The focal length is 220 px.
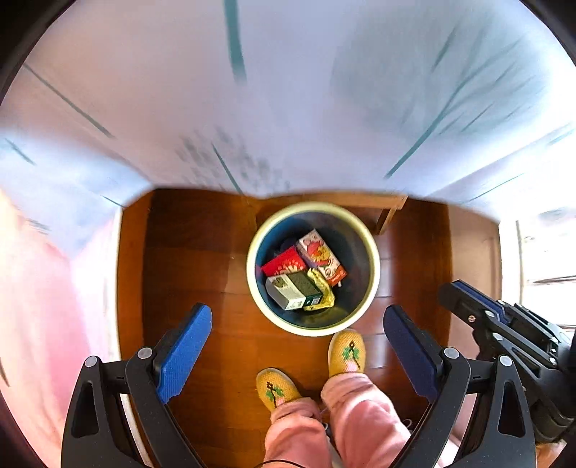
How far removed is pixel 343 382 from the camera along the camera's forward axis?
0.500m

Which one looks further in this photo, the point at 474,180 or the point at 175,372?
the point at 474,180

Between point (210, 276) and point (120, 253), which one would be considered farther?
point (210, 276)

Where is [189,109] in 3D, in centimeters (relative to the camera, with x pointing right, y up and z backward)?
(-4.2, 5.3, -6.7)

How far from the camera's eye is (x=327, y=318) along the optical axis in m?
0.437

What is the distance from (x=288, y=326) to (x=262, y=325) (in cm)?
26.0

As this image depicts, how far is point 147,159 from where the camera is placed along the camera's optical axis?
100mm

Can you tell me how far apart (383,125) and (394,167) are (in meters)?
0.042

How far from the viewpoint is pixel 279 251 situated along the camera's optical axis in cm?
49.6

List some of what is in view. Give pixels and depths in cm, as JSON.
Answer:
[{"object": "crumpled yellow wrapper", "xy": [323, 286], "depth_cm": 46.4}, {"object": "red packet", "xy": [284, 260], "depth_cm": 45.1}, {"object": "round bin", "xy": [372, 252], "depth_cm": 39.3}, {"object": "pale patterned cloth", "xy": [288, 90], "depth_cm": 6.2}, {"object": "wooden floor", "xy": [202, 252], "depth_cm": 59.8}, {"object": "green-and-white box", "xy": [293, 289], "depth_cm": 43.3}]

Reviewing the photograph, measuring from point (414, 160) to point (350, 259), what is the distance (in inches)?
15.41

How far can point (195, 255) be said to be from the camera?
0.594m

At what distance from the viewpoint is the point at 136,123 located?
0.221ft

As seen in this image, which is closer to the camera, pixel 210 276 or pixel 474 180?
pixel 474 180

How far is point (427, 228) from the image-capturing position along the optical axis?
67.7cm

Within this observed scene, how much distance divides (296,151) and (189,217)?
0.595 meters

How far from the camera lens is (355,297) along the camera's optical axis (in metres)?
0.434

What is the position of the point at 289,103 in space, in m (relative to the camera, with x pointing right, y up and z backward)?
(-0.003, 0.052, -0.069)
